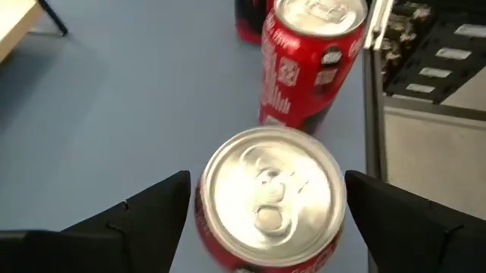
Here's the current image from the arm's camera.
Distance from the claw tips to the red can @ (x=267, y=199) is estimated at 18 millimetres.
